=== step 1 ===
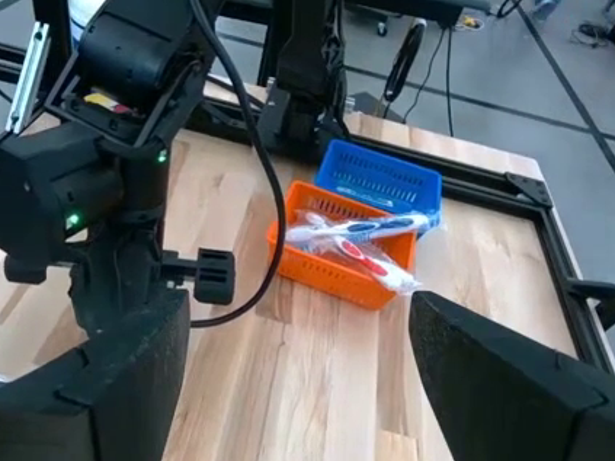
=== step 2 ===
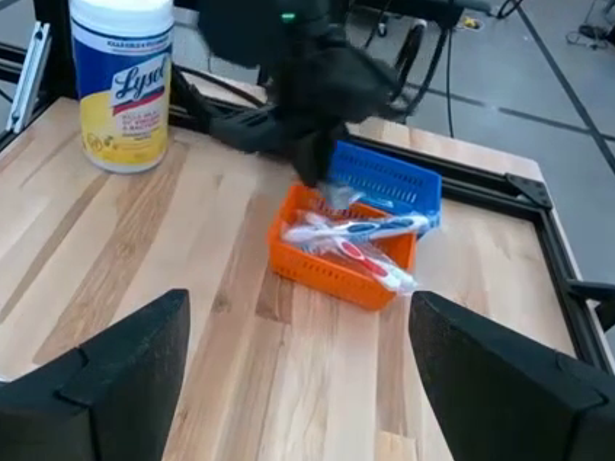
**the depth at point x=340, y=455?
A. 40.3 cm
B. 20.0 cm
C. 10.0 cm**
A.

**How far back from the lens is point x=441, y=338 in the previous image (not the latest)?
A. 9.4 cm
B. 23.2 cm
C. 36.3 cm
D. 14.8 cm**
A.

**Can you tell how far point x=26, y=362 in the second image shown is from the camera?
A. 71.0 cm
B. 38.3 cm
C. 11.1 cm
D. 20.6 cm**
B.

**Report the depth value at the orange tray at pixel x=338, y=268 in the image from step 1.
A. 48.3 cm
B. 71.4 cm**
A.

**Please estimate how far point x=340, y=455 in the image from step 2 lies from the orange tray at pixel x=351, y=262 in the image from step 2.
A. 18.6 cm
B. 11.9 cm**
A.

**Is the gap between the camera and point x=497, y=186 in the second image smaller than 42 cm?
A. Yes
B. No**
B.

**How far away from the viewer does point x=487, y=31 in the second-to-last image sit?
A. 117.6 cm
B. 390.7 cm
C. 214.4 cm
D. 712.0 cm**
B.

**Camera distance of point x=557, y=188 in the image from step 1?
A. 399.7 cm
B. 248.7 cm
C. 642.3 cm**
B.

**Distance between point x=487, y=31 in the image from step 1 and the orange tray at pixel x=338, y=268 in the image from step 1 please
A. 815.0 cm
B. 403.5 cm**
B.

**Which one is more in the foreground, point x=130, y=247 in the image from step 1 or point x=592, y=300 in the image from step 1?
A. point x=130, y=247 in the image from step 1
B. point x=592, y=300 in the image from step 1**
A.

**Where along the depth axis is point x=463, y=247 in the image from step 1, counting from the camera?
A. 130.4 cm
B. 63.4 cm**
B.

